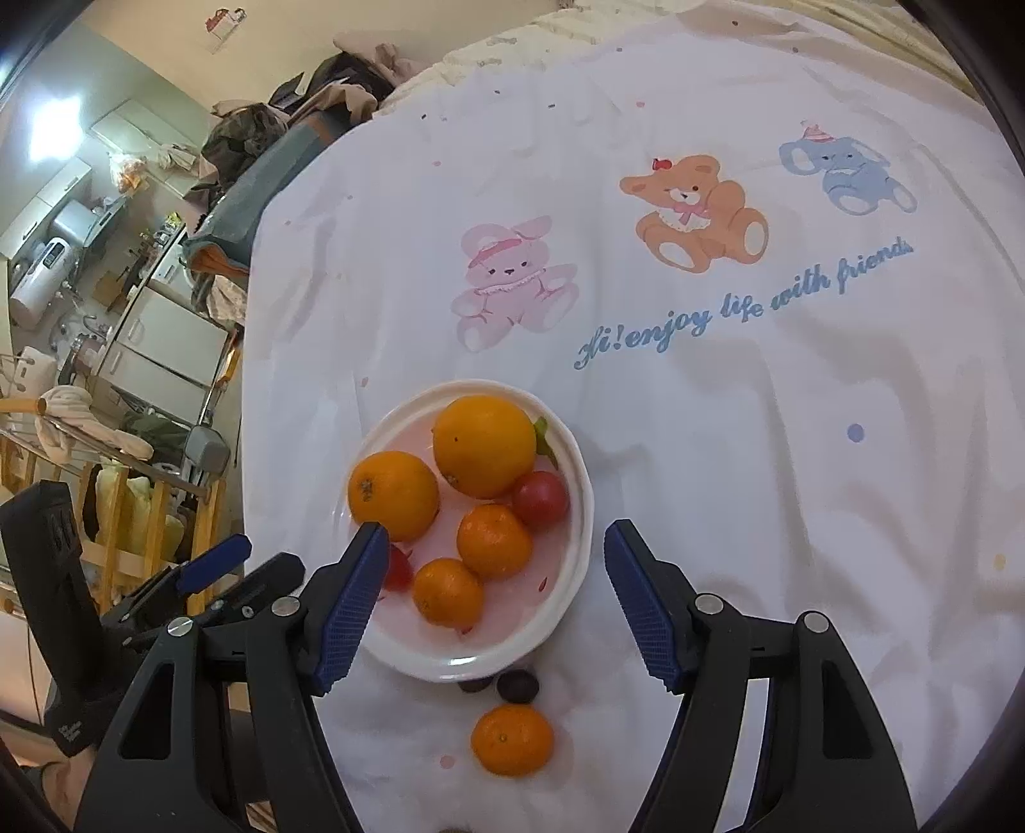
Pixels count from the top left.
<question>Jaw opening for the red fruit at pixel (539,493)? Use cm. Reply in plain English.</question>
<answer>The real width of the red fruit at pixel (539,493) is roughly 3.1 cm.</answer>
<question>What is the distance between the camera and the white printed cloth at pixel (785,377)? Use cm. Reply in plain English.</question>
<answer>Relative to the camera, the white printed cloth at pixel (785,377) sits at a depth of 17.4 cm.</answer>
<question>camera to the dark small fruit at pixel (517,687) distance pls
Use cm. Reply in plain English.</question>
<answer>Measured from the camera, the dark small fruit at pixel (517,687) is 18.7 cm away.</answer>
